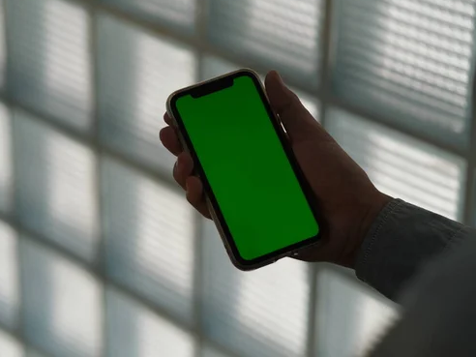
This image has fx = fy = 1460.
Q1. How long is the smartphone (m)? Reply in plain English.
A1. around 0.146 m

Q2. Camera distance of the smartphone (m)? Reply in plain English.
A2. The depth is 1.118 m.

Q3. Does a 0.16 m opening suffice to grasp the smartphone across its width? Reply YES or NO.
A3. YES

